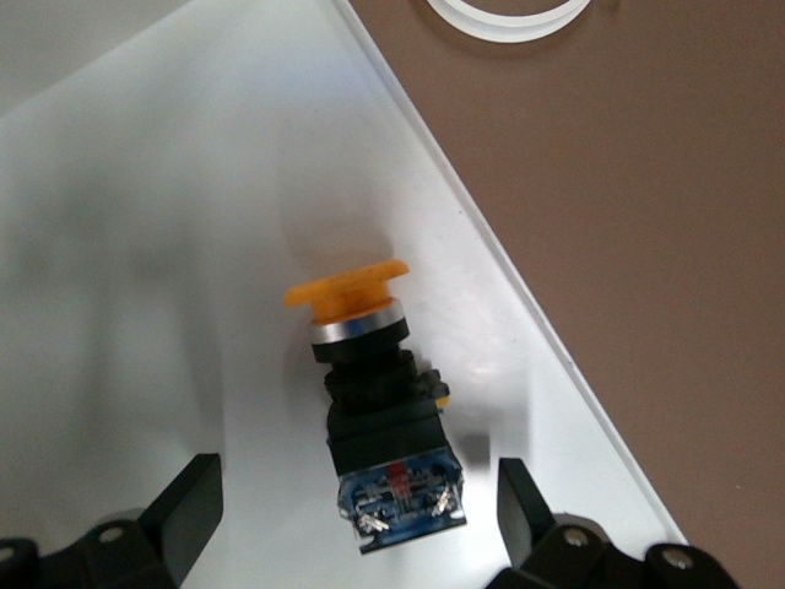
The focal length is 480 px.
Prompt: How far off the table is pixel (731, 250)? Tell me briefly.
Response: Pixel (731, 250) is 0.0 centimetres above the table.

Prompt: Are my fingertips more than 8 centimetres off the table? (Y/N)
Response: Y

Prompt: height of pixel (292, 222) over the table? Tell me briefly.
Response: Measured up from the table, pixel (292, 222) is at 20.5 centimetres.

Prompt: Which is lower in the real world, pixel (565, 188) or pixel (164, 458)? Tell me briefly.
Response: Of pixel (565, 188) and pixel (164, 458), pixel (565, 188) is lower.

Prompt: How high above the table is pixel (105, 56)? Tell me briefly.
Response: Pixel (105, 56) is 20.7 centimetres above the table.

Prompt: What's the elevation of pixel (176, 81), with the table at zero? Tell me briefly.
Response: Pixel (176, 81) is 20.5 centimetres above the table.

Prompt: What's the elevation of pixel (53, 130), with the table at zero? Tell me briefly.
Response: Relative to the table, the height of pixel (53, 130) is 20.6 centimetres.

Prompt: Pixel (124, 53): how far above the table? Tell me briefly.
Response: Measured up from the table, pixel (124, 53) is at 20.7 centimetres.

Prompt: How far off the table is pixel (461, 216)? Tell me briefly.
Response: Pixel (461, 216) is 21.0 centimetres above the table.

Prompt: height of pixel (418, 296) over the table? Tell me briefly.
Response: Measured up from the table, pixel (418, 296) is at 20.8 centimetres.

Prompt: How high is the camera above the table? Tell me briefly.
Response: The camera is 37.3 centimetres above the table.

